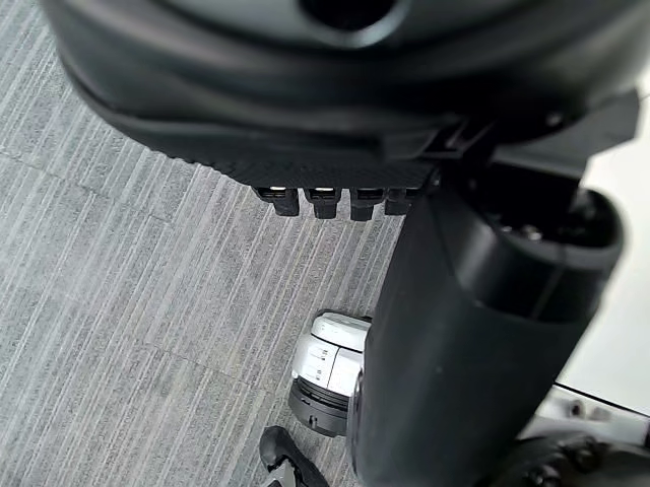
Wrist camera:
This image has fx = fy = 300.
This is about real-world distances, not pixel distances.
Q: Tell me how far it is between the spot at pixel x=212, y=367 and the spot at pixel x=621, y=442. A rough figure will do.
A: approx 0.61 m
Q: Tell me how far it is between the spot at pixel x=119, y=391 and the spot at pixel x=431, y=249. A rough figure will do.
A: approx 0.72 m
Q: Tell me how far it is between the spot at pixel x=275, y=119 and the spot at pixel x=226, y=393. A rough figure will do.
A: approx 0.65 m
